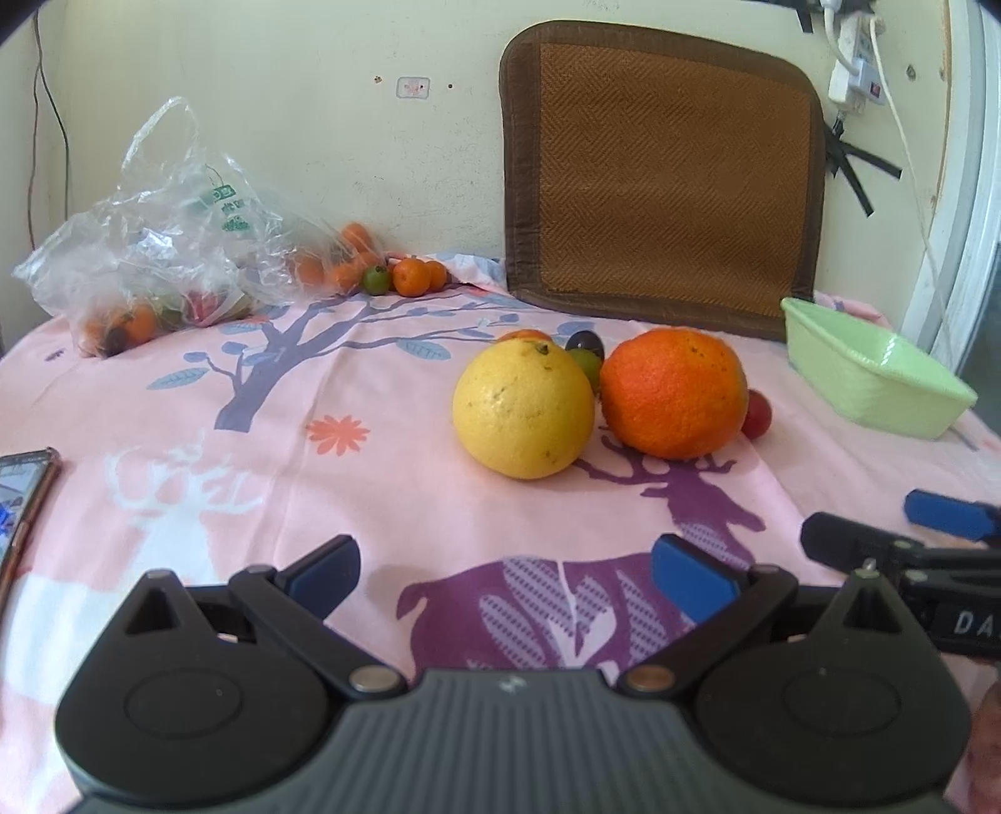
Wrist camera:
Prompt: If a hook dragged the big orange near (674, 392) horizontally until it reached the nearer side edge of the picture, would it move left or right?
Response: right

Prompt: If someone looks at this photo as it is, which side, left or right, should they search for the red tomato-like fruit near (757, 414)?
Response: right

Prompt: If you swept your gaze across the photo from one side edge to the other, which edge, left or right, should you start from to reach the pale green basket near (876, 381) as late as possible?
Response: left

